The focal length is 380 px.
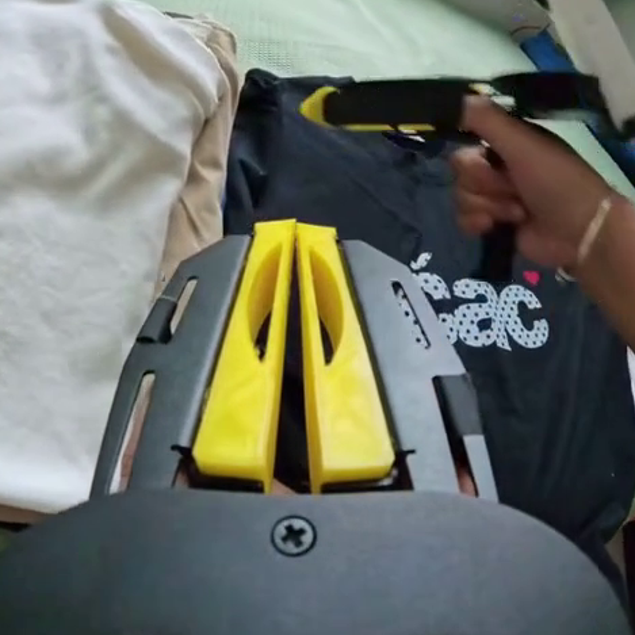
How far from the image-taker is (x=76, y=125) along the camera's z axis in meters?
0.17

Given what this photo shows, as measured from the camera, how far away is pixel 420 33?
742 millimetres

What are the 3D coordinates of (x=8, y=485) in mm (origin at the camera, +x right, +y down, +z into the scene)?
(-135, 83, 131)

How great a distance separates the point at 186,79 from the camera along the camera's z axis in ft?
0.64

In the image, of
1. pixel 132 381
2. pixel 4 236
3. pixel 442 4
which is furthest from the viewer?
pixel 442 4

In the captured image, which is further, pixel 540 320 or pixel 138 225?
pixel 540 320

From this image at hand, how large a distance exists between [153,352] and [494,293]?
39.3 cm

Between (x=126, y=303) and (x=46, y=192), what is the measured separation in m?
0.07

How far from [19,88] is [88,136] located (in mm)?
53

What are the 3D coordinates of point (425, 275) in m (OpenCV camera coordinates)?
(0.105, -0.039, 0.361)

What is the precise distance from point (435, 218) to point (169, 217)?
30.1 centimetres

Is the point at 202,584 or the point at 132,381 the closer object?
the point at 202,584

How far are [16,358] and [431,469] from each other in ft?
0.59

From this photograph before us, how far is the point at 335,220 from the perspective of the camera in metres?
0.34

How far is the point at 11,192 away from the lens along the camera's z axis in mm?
146

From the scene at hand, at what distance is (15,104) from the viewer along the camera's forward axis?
14.5 cm

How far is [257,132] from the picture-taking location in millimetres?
333

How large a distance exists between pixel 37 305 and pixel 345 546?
178mm

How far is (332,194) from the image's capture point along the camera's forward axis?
0.35 metres

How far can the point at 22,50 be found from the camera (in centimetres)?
14.6

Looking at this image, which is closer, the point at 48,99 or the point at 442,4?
the point at 48,99

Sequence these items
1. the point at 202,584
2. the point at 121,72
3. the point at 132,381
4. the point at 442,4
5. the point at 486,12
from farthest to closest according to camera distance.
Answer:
the point at 486,12 → the point at 442,4 → the point at 121,72 → the point at 132,381 → the point at 202,584

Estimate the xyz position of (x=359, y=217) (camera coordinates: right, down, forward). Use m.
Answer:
(0.041, -0.094, 0.353)
